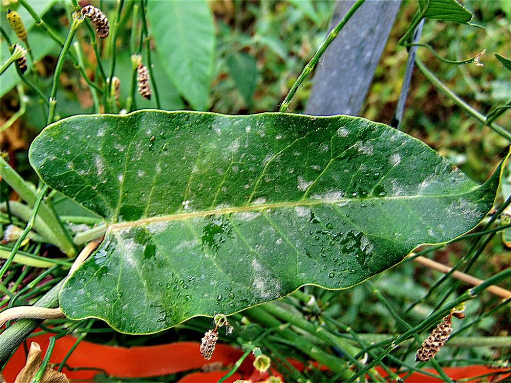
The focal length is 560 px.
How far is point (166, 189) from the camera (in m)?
0.13
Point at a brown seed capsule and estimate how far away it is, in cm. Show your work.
Location: (434, 340)
Edges: (416, 360), (450, 315)
Apparent size = √((450 − 416)² + (360 − 315)²) = 56 px
Real size ≈ 1.3 cm
Distance from the camera = focal length × real size ÷ apparent size = 560 × 1.3 ÷ 56 = 13.0 cm
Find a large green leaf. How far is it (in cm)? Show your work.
Location: (244, 207)
Edges: (51, 185), (494, 192)
Apparent size = √((494 − 51)² + (192 − 185)²) = 443 px
Real size ≈ 10.2 cm
Distance from the camera = focal length × real size ÷ apparent size = 560 × 10.2 ÷ 443 = 12.9 cm
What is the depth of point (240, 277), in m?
0.13
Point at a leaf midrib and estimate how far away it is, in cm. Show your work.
Location: (265, 206)
Edges: (107, 227), (477, 186)
Apparent size = √((477 − 107)² + (227 − 186)²) = 372 px
Real size ≈ 8.8 cm
Distance from the camera = focal length × real size ÷ apparent size = 560 × 8.8 ÷ 372 = 13.2 cm
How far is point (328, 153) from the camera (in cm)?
13.0
